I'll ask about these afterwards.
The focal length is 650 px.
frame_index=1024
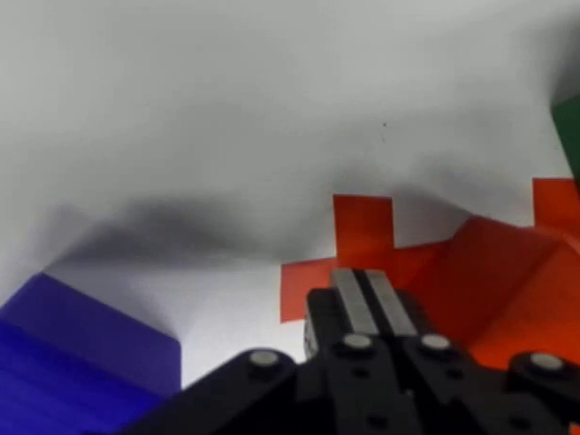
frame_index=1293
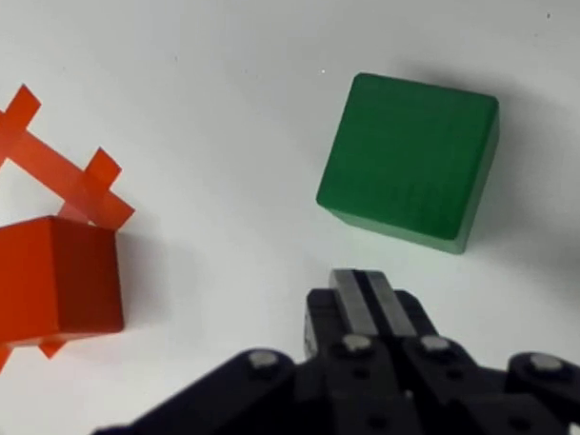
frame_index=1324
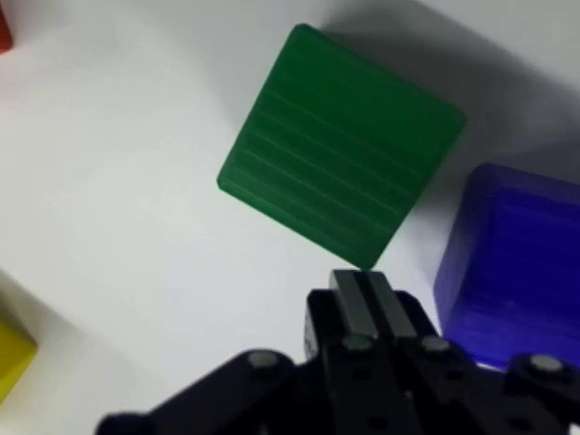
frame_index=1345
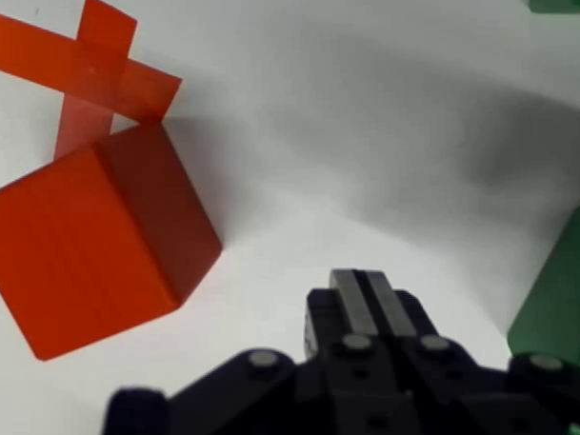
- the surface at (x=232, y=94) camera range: 204 millimetres
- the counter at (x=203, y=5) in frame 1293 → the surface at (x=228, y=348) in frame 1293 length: 163 millimetres
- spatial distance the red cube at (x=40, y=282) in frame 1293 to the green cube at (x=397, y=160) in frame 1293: 149 millimetres
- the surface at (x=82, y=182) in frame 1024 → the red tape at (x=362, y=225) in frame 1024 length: 86 millimetres
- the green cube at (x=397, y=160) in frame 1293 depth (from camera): 224 millimetres
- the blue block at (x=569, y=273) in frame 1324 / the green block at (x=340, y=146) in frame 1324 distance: 66 millimetres
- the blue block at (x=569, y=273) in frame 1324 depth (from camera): 172 millimetres
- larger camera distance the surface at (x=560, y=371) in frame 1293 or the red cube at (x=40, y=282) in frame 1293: the red cube at (x=40, y=282) in frame 1293
